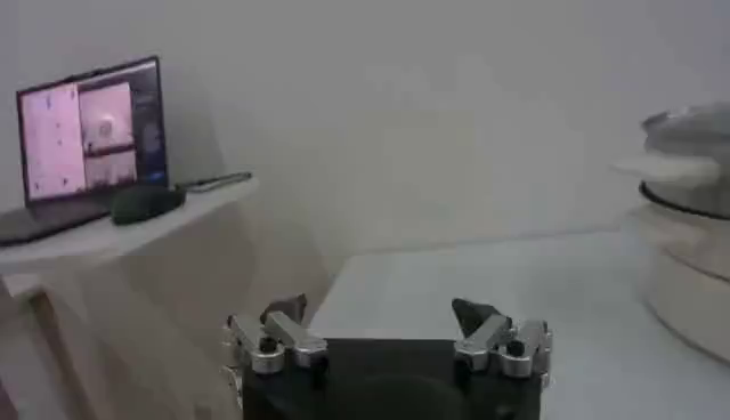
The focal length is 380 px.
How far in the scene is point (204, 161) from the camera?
86.5 cm

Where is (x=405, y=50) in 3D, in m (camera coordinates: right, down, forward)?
(0.079, -0.295, 0.692)

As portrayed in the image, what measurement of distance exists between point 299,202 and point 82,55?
1.994 feet

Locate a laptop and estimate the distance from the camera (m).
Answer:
[92, 131], 0.759 m

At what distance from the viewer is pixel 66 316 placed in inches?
45.37

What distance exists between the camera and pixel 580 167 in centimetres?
68.0

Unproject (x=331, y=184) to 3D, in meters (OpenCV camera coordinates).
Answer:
(-0.067, -0.056, 0.808)

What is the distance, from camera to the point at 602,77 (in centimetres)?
63.0

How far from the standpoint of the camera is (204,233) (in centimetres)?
92.7

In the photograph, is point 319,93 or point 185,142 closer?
point 319,93

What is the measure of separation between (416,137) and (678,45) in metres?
0.43

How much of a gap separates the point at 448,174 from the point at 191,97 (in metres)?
0.58

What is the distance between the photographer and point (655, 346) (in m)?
0.40

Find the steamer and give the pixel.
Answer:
(690, 285)

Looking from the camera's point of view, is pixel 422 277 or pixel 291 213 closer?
pixel 422 277

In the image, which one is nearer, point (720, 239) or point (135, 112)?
point (720, 239)

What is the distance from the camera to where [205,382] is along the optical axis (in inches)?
42.71

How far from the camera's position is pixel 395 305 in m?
0.59

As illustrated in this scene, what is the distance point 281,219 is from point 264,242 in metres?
0.08
